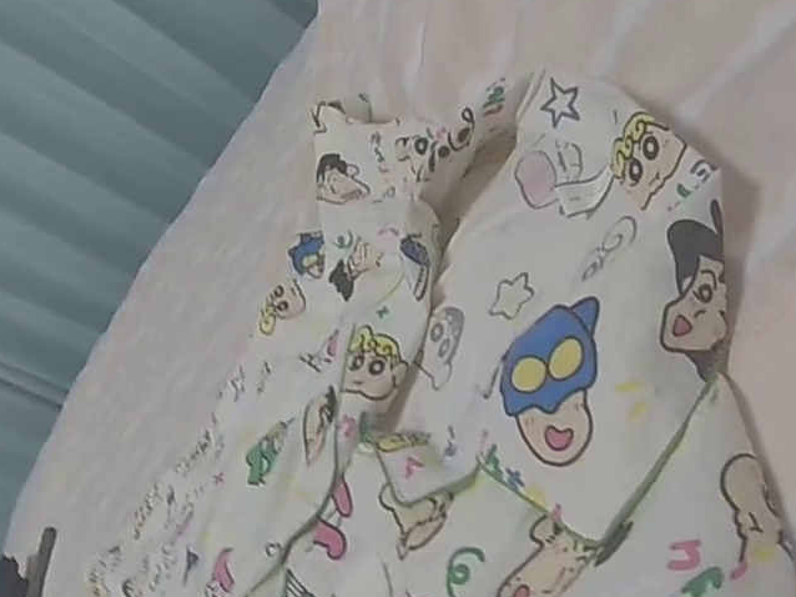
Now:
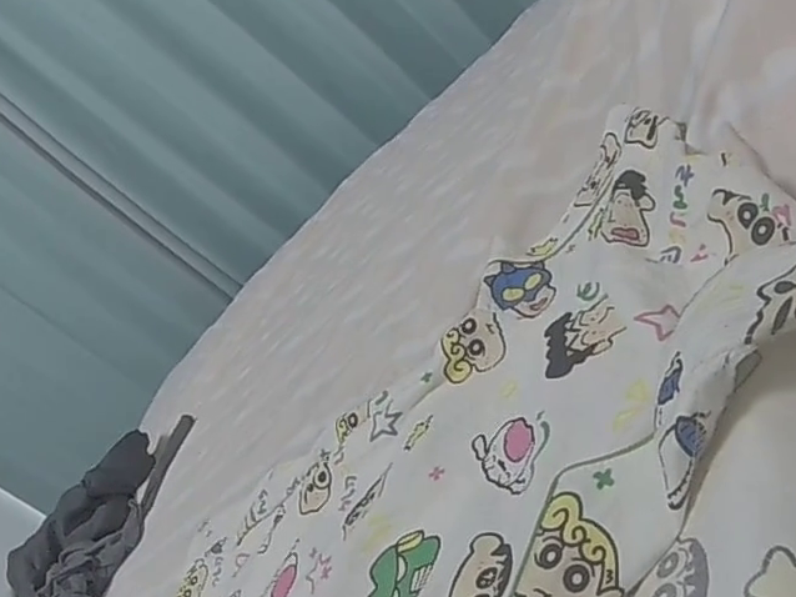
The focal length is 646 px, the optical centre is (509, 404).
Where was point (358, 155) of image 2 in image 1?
[152, 235]
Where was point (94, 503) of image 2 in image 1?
out of view
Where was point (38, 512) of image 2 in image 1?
out of view
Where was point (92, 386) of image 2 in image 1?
out of view
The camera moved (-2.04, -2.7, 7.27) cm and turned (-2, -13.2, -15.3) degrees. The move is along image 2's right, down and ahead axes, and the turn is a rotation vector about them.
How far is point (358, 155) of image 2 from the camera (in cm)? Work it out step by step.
Same point in image 1: (152, 235)
Lens distortion: too large to triangulate
Estimated depth ≈ 159.4 cm
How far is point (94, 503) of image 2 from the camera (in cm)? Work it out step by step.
Same point in image 1: out of view, so can't triangulate
Estimated depth ≈ 94.6 cm
